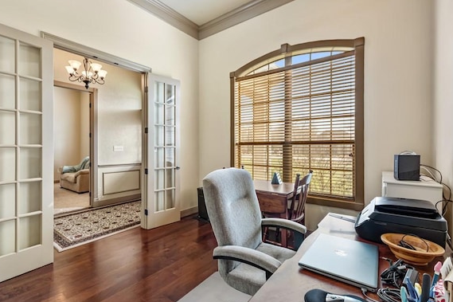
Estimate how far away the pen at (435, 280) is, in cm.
65.6
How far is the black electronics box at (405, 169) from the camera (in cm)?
205.5
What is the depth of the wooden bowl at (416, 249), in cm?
98.7
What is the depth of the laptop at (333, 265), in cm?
96.8
